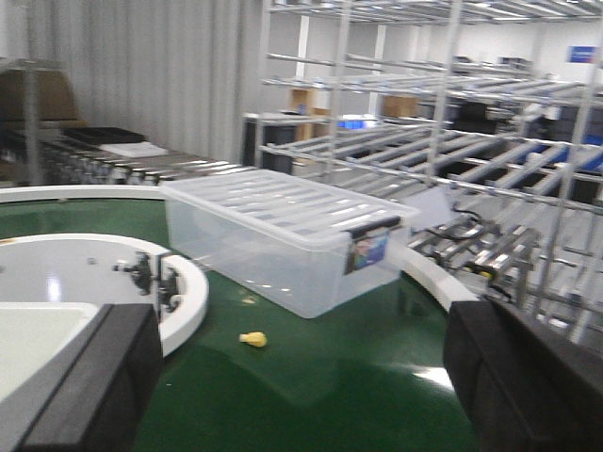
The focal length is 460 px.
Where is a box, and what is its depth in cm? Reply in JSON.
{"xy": [304, 242], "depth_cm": 86.3}
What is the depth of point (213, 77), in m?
2.81
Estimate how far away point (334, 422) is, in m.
0.65
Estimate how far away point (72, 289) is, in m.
1.19
